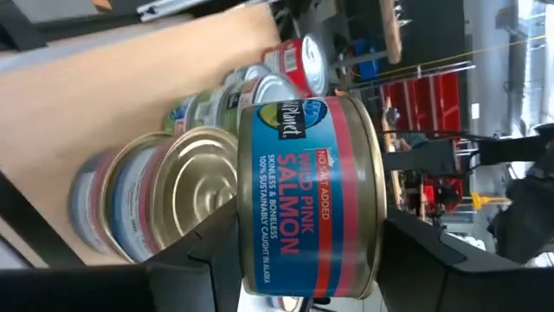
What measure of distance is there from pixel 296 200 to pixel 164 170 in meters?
0.083

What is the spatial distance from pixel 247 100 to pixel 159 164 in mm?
81

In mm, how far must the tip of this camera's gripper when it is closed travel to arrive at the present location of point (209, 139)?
77

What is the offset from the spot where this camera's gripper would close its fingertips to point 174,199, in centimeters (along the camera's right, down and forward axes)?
(-6.2, 0.2, 3.0)

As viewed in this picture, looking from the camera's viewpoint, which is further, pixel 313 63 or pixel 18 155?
pixel 313 63

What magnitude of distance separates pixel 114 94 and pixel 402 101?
440.4cm

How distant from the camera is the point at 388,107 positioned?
123.91 inches

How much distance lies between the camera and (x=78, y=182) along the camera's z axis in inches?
6.69

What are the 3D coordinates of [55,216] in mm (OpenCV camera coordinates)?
(-130, 34, 162)

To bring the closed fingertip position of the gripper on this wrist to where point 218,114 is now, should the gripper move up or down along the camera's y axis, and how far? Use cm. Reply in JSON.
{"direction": "up", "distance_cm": 5.0}

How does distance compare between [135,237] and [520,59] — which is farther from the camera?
[520,59]

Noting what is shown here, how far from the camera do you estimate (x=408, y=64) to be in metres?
4.010

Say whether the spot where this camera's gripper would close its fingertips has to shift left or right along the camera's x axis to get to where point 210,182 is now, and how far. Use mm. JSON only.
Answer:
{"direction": "left", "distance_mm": 48}

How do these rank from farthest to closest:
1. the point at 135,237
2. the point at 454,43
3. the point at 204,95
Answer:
the point at 454,43 → the point at 204,95 → the point at 135,237

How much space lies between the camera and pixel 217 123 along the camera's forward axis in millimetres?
204

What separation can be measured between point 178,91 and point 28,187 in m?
0.129

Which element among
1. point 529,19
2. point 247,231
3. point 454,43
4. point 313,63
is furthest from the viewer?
point 454,43

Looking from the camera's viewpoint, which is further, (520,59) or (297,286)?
(520,59)

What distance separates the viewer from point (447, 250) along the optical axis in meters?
0.066

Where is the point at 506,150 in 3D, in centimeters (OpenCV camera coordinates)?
(38.1, -1.3, 46.3)

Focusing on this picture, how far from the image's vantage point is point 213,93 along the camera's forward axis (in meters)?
0.219

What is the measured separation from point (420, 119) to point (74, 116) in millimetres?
4474

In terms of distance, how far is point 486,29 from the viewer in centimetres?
351.2

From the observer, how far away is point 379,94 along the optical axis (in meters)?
4.192

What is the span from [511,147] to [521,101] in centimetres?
413.7

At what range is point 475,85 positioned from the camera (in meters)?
3.717

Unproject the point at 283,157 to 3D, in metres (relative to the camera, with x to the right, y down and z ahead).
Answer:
(0.002, 0.000, 0.086)
